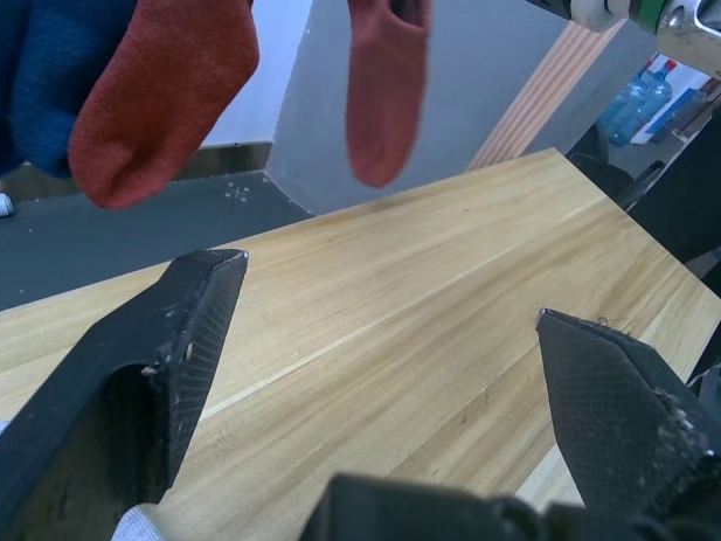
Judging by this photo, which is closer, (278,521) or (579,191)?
(278,521)

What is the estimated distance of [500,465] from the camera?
0.28 metres

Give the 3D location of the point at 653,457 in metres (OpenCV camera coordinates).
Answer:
(0.042, 0.027, 0.065)

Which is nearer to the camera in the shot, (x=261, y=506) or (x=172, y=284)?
(x=172, y=284)

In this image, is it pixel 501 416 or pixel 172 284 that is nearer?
pixel 172 284

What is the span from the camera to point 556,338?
100 mm

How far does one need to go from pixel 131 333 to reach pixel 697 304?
509 millimetres

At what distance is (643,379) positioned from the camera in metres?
0.07

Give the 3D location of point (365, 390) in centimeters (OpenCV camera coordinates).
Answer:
(0.3, 7.5, 29.0)

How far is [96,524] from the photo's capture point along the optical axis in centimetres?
6.2

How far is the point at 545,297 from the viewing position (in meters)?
0.39

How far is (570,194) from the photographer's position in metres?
0.51

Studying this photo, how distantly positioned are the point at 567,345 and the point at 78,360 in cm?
8.7

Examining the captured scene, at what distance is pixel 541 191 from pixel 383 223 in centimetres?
20.6

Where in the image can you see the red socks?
(157, 96)

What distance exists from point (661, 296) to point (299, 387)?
13.79 inches

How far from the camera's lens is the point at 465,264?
0.39m

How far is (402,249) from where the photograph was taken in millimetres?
384
